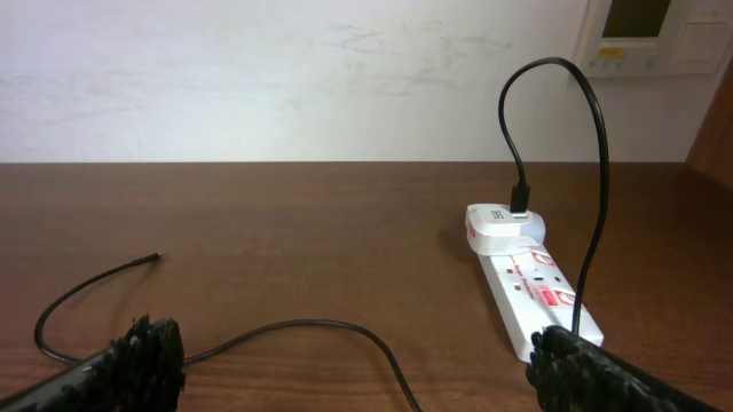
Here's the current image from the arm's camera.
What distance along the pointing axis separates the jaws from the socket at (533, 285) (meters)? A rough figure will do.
0.19m.
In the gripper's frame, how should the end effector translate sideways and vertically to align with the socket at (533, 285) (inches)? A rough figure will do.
Right 6in / down 5in.
